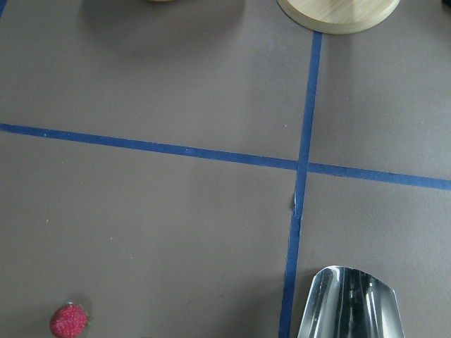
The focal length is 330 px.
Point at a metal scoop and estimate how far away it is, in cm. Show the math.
Location: (351, 304)
Edges: (307, 302), (396, 302)
Size in the image = 396 - 307 = 89 px
True size ≈ 7.8 cm
Depth = focal length × true size / size in the image = 330 × 7.8 / 89 = 28.9 cm
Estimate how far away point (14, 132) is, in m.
0.372
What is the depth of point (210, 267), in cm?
32.2
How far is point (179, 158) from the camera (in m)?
0.350
